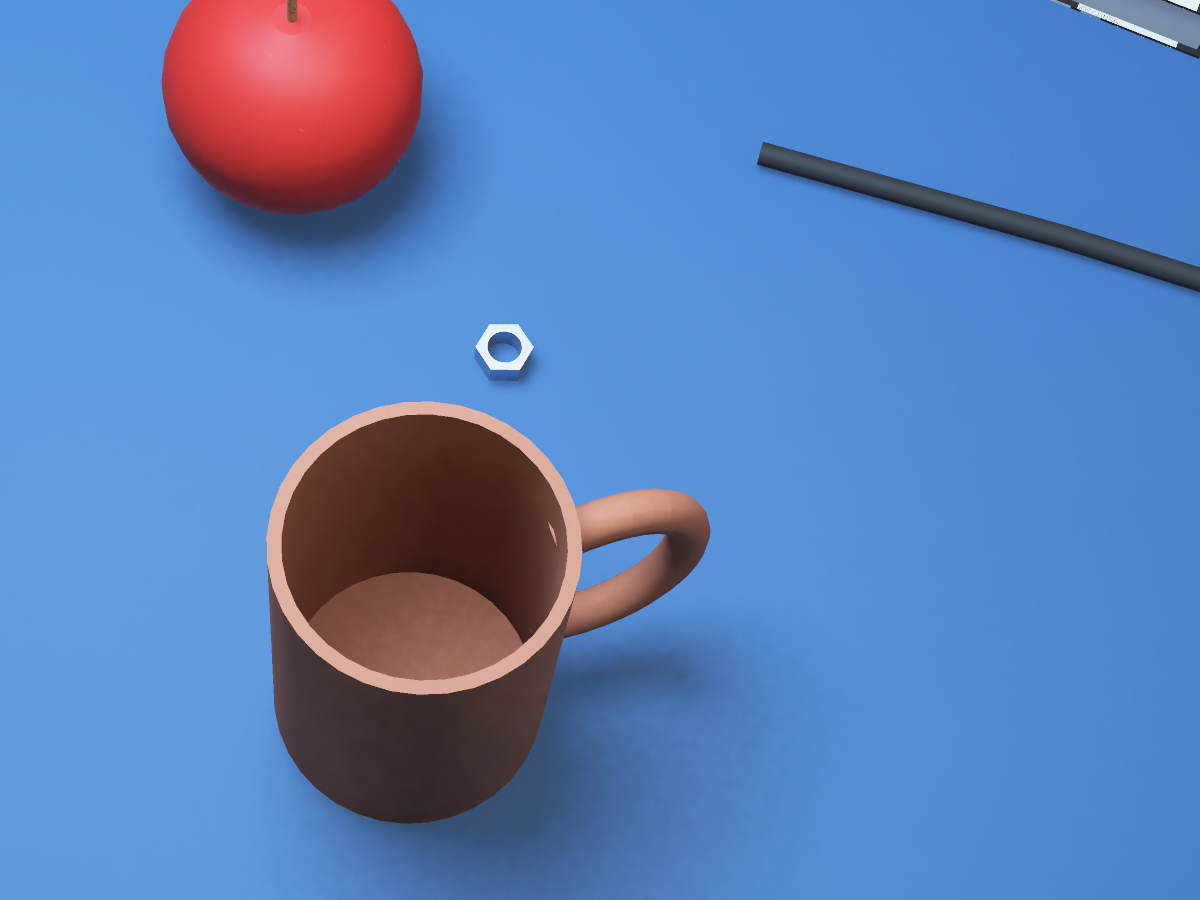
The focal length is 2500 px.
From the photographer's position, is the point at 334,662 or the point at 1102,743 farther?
the point at 1102,743

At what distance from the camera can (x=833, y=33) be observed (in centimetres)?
69.4

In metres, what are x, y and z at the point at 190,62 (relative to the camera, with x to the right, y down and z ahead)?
(-0.100, -0.095, 0.611)

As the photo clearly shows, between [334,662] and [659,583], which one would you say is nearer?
[334,662]

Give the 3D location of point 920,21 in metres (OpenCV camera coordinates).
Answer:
(0.090, -0.120, 0.699)

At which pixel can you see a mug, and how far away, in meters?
[440,596], 0.611 meters

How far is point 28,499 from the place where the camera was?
24.18 inches

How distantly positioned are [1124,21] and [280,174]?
9.82 inches

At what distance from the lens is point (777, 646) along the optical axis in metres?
0.619

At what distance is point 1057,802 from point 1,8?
345mm

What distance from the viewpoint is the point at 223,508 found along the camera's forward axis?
0.619 m

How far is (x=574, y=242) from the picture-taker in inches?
25.95

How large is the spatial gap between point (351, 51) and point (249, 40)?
0.97 inches

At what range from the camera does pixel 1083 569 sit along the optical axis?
2.087ft

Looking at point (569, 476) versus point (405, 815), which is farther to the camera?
point (569, 476)

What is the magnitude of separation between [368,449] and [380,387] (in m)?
0.100

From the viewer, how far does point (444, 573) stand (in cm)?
61.1

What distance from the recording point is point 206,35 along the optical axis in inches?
23.98
